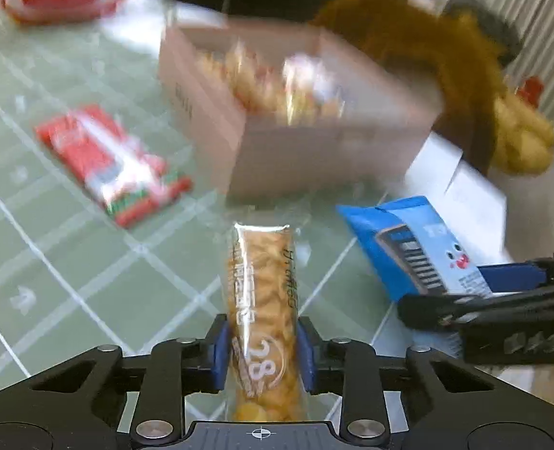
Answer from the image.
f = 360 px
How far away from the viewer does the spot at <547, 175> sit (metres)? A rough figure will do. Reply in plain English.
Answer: About 2.85 meters.
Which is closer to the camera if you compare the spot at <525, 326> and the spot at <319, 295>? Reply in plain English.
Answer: Going with the spot at <525, 326>.
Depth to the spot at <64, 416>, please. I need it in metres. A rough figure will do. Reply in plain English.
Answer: About 0.05 meters.
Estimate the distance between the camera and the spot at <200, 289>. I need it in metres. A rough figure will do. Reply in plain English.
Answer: Somewhere near 0.20 meters.
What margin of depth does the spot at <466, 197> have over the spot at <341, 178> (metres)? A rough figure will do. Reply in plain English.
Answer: About 0.06 meters further away.
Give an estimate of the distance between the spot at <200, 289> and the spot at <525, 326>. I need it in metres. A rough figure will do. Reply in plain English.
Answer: Roughly 0.17 meters.
